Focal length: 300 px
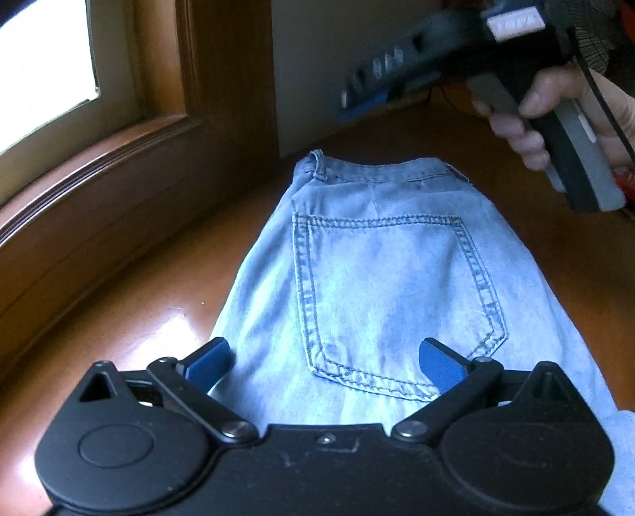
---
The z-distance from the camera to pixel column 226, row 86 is 25 centimeters.
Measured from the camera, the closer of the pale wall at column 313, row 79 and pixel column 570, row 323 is pixel column 570, row 323.
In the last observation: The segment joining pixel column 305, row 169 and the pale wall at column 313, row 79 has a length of 18 centimeters.
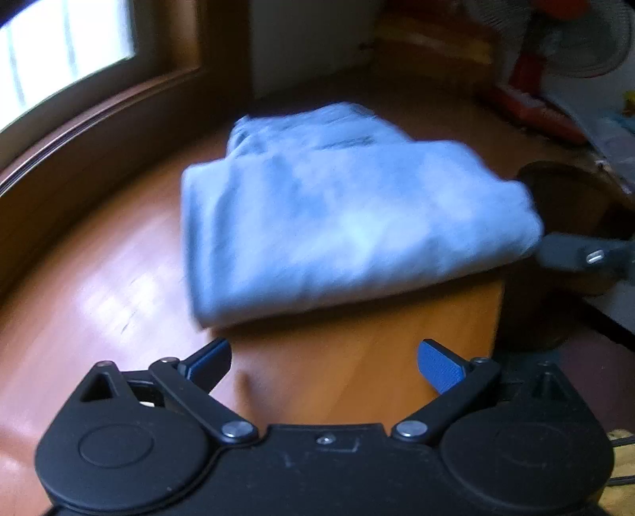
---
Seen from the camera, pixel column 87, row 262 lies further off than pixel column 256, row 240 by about 4 centimeters.
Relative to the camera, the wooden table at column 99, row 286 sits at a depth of 20 centimeters.
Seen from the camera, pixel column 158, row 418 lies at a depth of 6 centimeters.
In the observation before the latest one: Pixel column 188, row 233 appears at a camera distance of 26 centimeters.
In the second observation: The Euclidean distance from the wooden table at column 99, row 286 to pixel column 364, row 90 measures 59 centimeters.
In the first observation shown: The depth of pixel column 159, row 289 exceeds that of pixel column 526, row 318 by 5 centimeters.
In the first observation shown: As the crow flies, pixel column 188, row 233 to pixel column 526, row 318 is 29 centimeters.
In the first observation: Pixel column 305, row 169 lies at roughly 28 centimeters from the camera.
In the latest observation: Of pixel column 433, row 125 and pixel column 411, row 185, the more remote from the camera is pixel column 433, row 125.
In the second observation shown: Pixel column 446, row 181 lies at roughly 23 centimeters from the camera.
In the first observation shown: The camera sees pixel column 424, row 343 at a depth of 14 centimeters.
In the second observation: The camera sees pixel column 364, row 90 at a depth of 54 centimeters.
